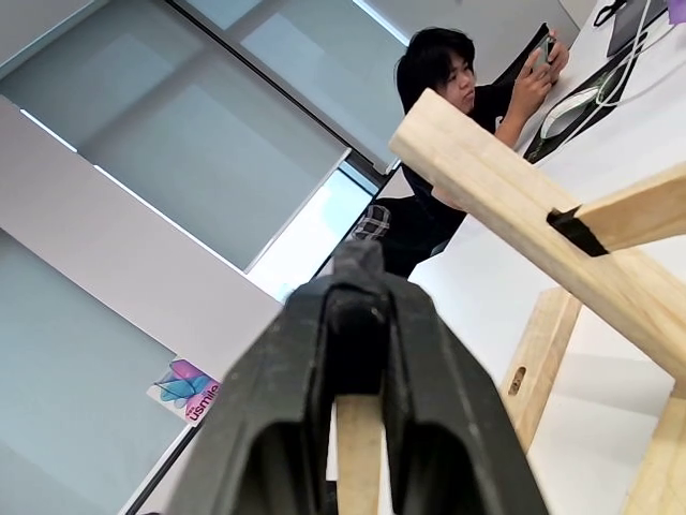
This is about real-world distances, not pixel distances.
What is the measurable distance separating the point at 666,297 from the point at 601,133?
1.592ft

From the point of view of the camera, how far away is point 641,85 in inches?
19.52

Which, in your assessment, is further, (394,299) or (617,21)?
(617,21)

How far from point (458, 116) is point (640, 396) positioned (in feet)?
0.704

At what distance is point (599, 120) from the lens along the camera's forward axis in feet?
1.786

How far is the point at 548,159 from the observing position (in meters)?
0.625

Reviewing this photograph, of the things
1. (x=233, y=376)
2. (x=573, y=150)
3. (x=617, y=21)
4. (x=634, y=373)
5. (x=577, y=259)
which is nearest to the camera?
(x=233, y=376)

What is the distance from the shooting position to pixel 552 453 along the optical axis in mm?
234

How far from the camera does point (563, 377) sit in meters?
0.271

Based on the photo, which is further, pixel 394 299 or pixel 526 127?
pixel 526 127

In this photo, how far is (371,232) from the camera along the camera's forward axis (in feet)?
5.634

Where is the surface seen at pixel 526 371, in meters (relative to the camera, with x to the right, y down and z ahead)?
(0.156, 0.086, 0.285)

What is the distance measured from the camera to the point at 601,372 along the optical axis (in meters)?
0.244

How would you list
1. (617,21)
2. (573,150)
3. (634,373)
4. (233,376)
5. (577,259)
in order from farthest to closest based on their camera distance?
(617,21) → (573,150) → (634,373) → (577,259) → (233,376)

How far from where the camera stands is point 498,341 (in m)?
0.377

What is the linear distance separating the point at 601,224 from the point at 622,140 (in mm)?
429

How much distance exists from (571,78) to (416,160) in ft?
3.235

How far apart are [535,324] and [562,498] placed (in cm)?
14.8

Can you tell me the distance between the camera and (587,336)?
277 millimetres

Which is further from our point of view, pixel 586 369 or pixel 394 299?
pixel 586 369

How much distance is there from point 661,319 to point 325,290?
0.567ft

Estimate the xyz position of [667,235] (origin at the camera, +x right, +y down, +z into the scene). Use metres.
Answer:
(0.127, -0.015, 0.128)

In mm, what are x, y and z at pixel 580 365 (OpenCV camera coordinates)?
(189, 75, 265)
